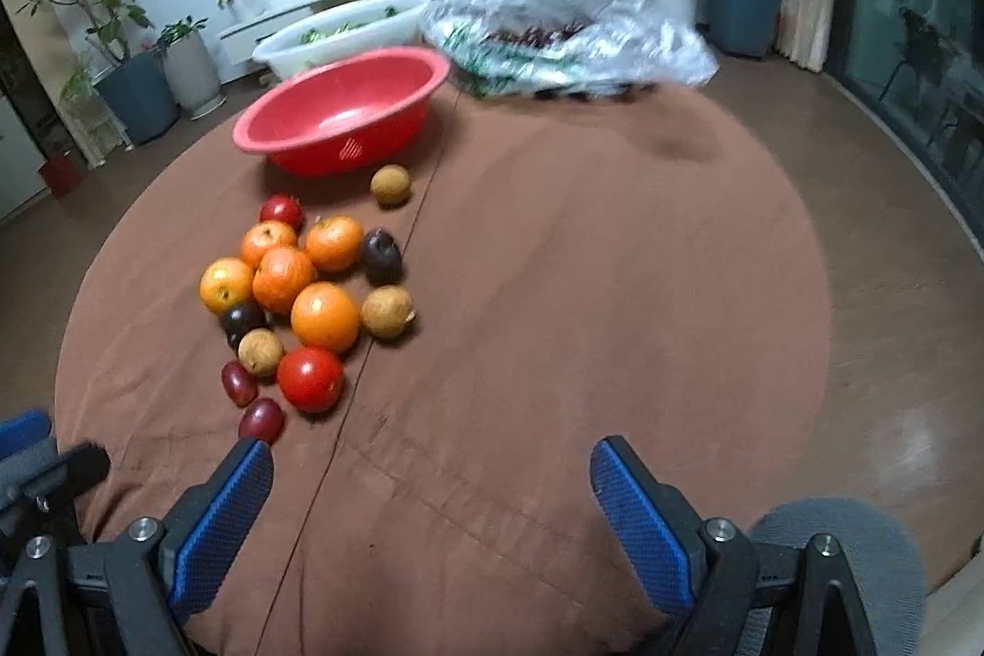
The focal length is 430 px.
[INFO] farther item, the red colander bowl vs the orange at [325, 315]: the red colander bowl
[INFO] true width of the tan fruit at [387, 309]: 2.8 cm
[INFO] the tan fruit at [387, 309] distance from lens: 21.4 cm
[INFO] real distance the orange at [325, 315] to the tan fruit at [387, 309]: 3.1 cm
